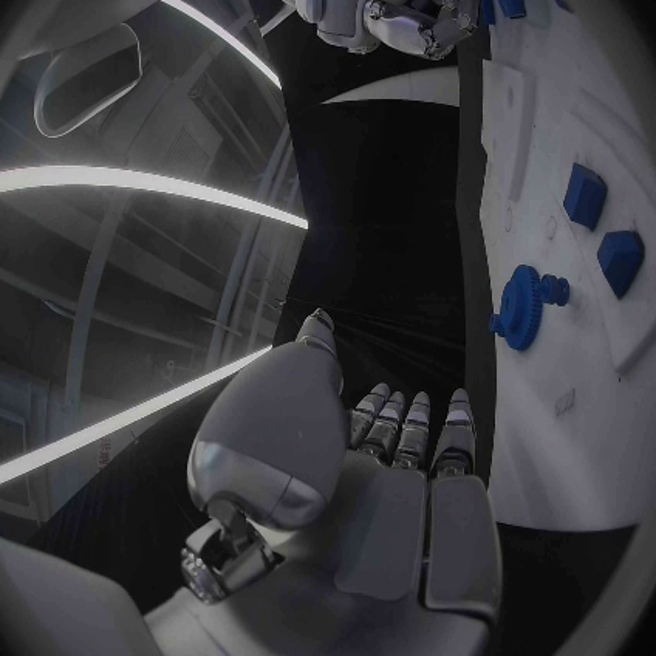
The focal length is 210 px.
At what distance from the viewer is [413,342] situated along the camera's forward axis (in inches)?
46.20

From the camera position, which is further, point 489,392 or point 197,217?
point 197,217

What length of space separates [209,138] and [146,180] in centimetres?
139.2

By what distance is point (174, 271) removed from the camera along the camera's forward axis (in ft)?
6.315

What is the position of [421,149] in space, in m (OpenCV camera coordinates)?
(0.609, -0.903, 1.073)

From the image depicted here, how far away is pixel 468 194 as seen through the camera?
1.329 ft

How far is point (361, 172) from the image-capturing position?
4.452ft

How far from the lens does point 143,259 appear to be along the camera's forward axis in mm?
1586

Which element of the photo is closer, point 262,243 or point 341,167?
point 341,167

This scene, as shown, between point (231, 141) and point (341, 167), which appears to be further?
point (231, 141)

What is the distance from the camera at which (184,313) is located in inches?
83.04

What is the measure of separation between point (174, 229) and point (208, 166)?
748 mm

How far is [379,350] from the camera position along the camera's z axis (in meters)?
1.250

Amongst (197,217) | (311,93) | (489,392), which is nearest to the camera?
(489,392)

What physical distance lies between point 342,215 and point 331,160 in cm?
39.5

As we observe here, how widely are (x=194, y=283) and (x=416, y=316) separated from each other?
7.827ft

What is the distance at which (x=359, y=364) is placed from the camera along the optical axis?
1.275 metres

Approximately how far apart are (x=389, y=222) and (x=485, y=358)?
1471 millimetres

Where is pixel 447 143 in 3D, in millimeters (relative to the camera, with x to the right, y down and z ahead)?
(747, -895, 971)

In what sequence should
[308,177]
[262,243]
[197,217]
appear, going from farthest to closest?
[262,243], [197,217], [308,177]

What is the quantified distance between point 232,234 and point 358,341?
225.4cm

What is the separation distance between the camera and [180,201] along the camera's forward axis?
1.813 m

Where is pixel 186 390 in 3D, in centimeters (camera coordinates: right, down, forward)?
(-128.0, 46.3, 159.2)
